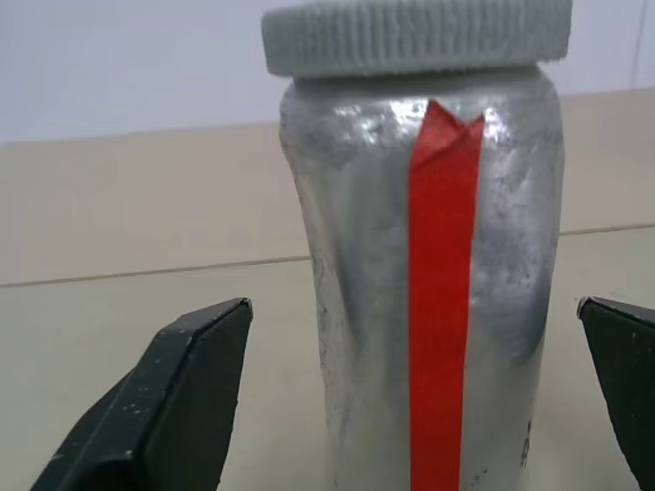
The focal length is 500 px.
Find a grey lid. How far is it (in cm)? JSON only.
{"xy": [457, 29], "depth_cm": 6.7}
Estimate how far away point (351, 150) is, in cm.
7.6
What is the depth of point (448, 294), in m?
0.083
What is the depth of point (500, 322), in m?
0.088
